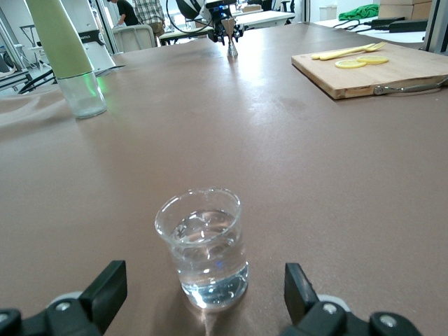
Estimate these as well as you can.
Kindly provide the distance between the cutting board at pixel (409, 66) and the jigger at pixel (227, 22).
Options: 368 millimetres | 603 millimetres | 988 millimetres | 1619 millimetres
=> 603 millimetres
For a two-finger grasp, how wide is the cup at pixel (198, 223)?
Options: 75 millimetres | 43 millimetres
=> 43 millimetres
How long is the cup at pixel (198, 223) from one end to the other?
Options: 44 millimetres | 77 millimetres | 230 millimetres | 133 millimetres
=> 77 millimetres
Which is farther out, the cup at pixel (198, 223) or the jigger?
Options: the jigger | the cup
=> the jigger
